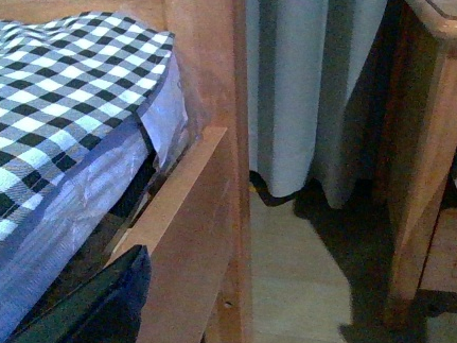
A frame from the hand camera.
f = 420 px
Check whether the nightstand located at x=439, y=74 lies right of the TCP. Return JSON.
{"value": true}
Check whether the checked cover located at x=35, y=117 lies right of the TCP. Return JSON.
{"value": false}
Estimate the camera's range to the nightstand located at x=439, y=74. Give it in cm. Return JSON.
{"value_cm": 44.0}
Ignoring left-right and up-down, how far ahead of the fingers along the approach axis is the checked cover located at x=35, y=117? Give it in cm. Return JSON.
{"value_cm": 13.6}
